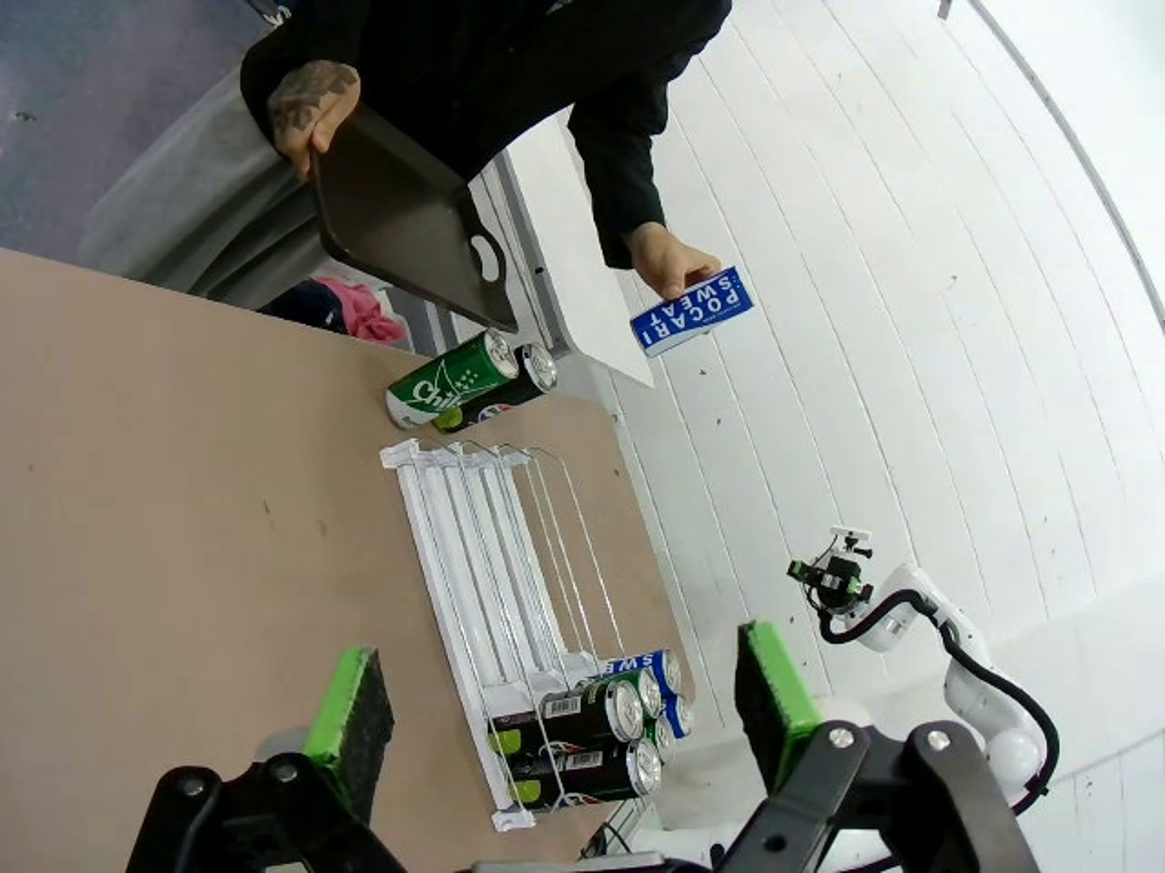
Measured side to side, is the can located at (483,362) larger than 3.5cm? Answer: Yes.
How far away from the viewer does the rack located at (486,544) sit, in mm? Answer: Roughly 694mm.
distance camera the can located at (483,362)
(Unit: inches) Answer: Looks like 22.9in.
